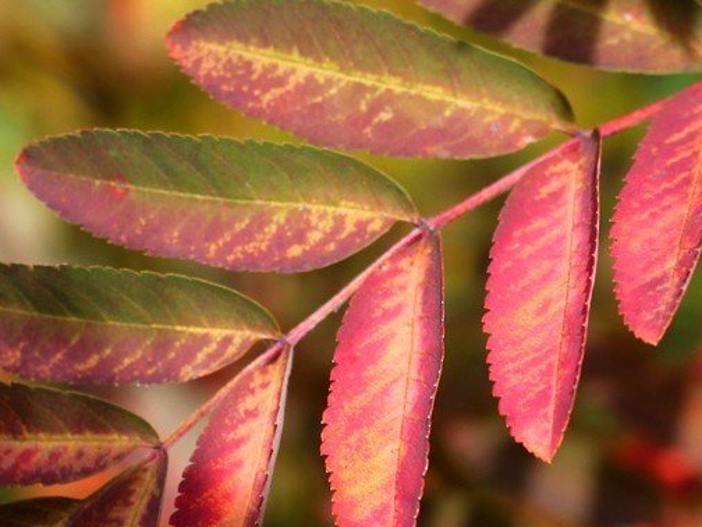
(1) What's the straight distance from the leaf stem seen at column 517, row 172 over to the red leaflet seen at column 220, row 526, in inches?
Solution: roughly 2.1in
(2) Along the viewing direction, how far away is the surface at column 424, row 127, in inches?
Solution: roughly 9.1in
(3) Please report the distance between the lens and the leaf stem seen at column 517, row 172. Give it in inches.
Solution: roughly 9.1in
